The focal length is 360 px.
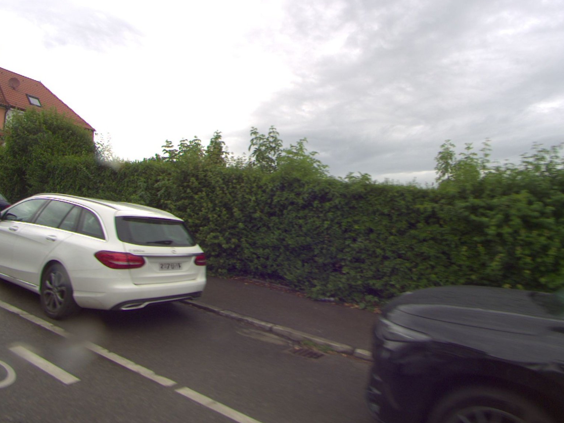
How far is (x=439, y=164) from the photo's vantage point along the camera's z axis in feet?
34.1

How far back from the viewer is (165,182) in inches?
344

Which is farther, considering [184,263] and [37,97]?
[37,97]

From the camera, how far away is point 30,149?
12074 millimetres

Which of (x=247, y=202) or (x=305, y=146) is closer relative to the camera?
(x=247, y=202)

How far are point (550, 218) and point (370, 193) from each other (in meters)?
2.74

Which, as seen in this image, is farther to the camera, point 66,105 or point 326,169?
point 66,105

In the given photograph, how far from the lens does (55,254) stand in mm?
4394

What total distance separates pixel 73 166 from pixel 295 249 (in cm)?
782

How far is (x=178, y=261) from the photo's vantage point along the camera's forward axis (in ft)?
15.2

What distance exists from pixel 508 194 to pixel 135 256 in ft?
17.4

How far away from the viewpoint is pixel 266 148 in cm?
870

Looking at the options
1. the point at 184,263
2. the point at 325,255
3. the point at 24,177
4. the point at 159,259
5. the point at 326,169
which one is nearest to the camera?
the point at 159,259

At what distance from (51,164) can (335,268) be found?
9672 millimetres

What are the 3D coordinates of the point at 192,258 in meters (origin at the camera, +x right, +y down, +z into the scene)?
(-1.23, 0.61, 4.96)

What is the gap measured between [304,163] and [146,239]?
14.6 feet

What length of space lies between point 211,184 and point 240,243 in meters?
1.52

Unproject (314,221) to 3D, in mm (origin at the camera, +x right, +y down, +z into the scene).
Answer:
(640, 189, 7159)

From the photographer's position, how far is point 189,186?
862cm

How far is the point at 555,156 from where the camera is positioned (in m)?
5.25

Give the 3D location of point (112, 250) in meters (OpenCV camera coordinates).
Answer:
(-1.92, 0.43, 4.13)

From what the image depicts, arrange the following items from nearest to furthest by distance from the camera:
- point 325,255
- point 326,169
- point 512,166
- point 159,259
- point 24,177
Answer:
point 159,259
point 512,166
point 325,255
point 326,169
point 24,177

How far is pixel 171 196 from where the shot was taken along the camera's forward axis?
29.2 ft
